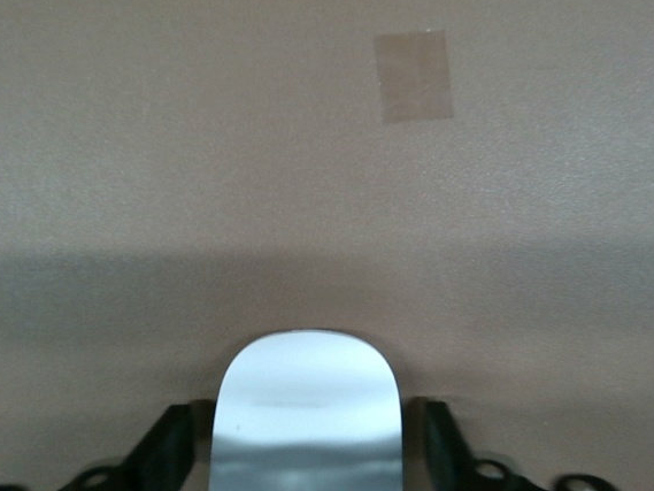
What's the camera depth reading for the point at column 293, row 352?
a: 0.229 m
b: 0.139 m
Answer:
b
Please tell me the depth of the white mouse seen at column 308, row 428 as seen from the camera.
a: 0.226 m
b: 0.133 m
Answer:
b
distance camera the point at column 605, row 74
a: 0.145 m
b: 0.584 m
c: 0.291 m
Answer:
a
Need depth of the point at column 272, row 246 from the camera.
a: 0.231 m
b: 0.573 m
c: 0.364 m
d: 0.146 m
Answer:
d
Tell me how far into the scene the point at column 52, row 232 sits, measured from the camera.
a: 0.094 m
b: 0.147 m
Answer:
b
